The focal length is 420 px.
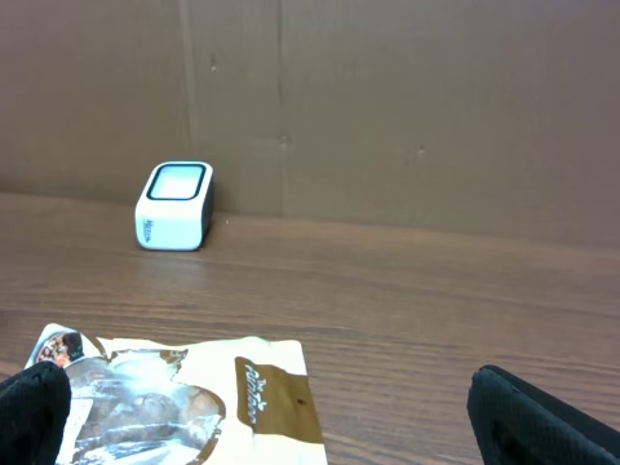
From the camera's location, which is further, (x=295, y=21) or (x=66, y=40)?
(x=66, y=40)

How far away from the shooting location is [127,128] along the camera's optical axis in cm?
64.9

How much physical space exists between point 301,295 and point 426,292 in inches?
5.39

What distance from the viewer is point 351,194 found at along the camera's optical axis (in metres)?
0.621

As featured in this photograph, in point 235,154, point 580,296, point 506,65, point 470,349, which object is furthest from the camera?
point 235,154

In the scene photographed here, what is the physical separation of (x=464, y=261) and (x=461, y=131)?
0.549 ft

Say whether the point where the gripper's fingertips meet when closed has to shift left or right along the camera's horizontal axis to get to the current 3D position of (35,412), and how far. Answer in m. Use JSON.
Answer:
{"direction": "left", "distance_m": 0.045}

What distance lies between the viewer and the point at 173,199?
536mm

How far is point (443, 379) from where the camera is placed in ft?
1.163

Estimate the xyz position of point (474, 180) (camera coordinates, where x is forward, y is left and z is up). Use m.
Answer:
(0.580, -0.218, 0.070)

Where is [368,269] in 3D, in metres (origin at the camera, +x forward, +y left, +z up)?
(0.515, -0.069, -0.044)

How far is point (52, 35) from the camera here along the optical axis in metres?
0.609

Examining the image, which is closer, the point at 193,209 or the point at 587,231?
the point at 193,209

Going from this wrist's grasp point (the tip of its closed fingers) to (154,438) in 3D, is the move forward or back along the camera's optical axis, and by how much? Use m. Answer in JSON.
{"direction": "forward", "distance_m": 0.171}

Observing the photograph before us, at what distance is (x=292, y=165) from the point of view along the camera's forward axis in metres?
0.620

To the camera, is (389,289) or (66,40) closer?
(389,289)

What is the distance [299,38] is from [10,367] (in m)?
0.490

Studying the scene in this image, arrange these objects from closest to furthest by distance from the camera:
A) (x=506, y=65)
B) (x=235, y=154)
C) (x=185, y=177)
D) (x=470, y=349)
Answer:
(x=470, y=349) → (x=506, y=65) → (x=185, y=177) → (x=235, y=154)

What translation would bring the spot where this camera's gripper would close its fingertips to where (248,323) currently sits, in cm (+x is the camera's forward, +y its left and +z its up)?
(31.7, 5.2, -5.6)

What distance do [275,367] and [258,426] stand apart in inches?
2.45

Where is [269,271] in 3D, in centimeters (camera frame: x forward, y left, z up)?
(50.2, 5.0, -4.7)

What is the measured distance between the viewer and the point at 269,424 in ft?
0.943

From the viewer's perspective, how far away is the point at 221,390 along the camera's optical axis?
30.0cm

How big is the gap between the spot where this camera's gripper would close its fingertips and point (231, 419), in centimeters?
21.0

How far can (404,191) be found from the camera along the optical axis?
60.4 centimetres

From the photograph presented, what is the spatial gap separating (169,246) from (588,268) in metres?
0.517

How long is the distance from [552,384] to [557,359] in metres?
0.036
